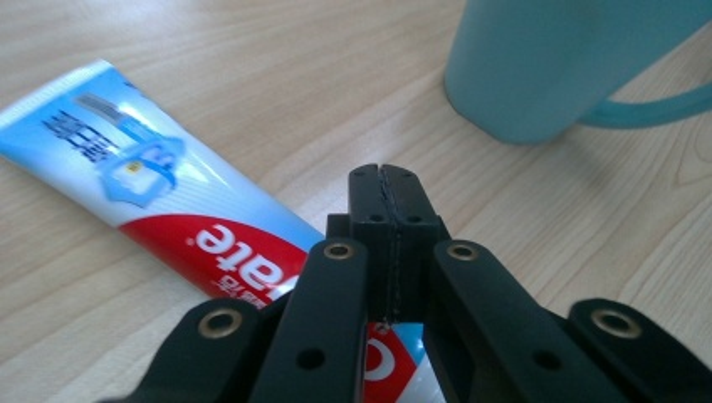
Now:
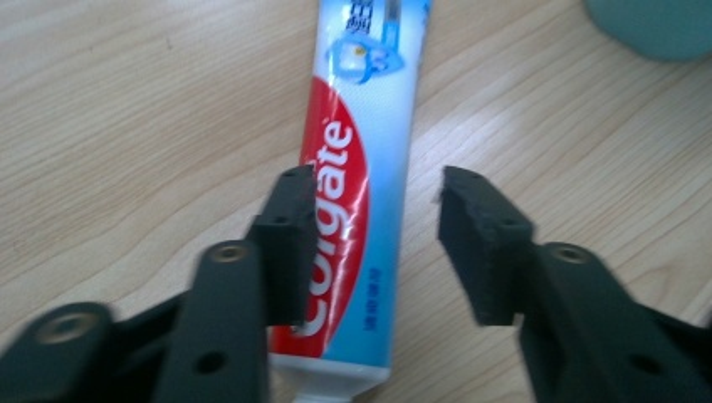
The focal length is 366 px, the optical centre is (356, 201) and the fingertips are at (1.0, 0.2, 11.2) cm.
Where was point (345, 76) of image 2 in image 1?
[154, 195]
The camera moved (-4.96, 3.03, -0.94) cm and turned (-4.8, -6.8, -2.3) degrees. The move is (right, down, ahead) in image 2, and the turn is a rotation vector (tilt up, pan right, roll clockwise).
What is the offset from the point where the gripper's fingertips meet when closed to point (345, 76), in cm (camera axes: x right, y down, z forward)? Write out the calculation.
Match in image 1: (154, 195)
Lens distortion: small
Corrected for the turn = (154, 195) rotated by (4.8, 6.8, 2.3) degrees = (207, 158)
Parallax in x = 207 - 345 = -138 px
Pixels from centre = 207 - 356 = -149 px
Depth = (focal length * move right - pixels from centre * move ahead) / parallax = (366 * (-4.96) - (-149) * (-0.94)) / (-138) = (-1815.36 - 140.06) / (-138) = -1955.42 / (-138) = 14.2 cm
Right of the camera = (x - centre x) * depth / focal length = (345 - 356) * 14.2 / 366 = -0.4 cm
Down from the camera = (y - centre y) * depth / focal length = (76 - 201) * 14.2 / 366 = -4.8 cm
Offset = (right, down, depth) - fingertips = (-0.4, -4.8, 14.2) - (1.0, 0.2, 11.2) = (-1.4, -5.0, 3.0) cm
If I closed now, would that point be between the fingertips? no
